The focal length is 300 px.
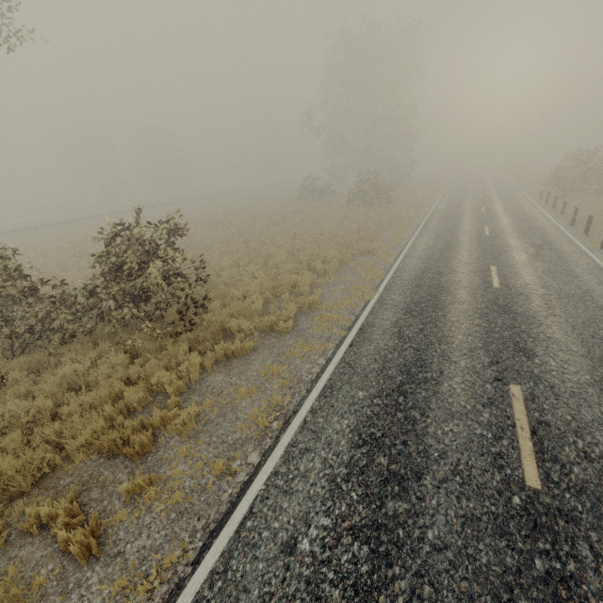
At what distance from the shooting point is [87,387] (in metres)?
7.53

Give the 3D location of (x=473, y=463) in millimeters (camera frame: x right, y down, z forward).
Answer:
(2586, 2431, 4535)

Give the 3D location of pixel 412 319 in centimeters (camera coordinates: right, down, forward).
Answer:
(317, 53, 863)

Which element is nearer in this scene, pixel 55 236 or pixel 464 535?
pixel 464 535

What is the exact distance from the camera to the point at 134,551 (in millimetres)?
4078

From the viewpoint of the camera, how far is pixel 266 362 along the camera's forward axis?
7.75 metres

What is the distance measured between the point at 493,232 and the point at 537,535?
53.2ft

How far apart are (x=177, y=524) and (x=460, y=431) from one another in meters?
4.62

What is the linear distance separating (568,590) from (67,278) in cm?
1865

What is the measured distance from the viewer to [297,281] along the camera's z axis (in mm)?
12461

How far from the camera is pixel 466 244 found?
48.3 feet

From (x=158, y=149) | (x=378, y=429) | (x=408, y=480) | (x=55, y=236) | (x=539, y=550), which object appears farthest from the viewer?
(x=158, y=149)

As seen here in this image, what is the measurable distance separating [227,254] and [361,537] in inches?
583

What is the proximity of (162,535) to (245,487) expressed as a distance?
124 centimetres

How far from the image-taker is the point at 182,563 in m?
3.88

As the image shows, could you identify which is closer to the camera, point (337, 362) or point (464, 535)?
point (464, 535)

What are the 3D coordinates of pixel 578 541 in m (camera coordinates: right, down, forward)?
(3.27, 2.82, 3.55)

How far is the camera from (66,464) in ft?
17.6

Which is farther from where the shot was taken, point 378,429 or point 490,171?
point 490,171

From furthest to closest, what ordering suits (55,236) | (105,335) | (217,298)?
(55,236) > (217,298) > (105,335)

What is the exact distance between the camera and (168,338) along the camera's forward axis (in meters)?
8.65

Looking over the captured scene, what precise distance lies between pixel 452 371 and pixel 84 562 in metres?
6.84
